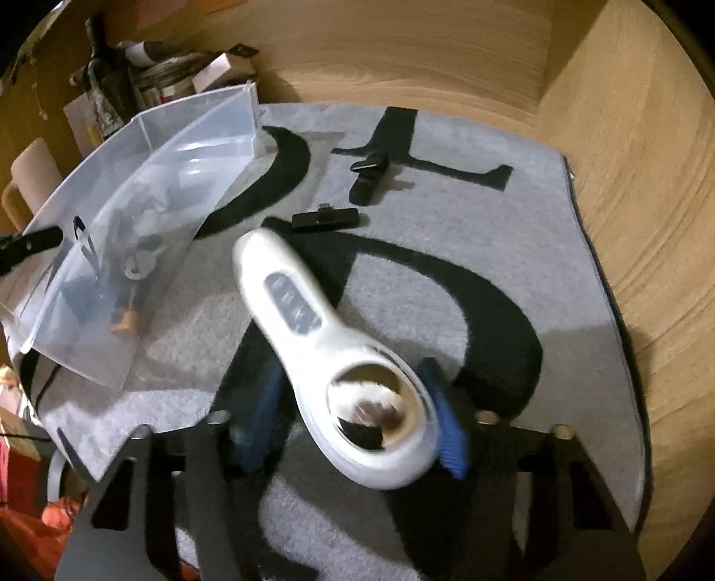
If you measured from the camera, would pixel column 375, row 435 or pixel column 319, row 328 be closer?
pixel column 375, row 435
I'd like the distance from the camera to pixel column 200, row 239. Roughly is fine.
roughly 17 cm
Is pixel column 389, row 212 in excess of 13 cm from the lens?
yep
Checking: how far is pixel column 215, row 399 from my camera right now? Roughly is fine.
roughly 11 cm
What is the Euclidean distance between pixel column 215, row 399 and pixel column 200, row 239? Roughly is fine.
roughly 12 cm
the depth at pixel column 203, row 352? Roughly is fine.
roughly 13 cm
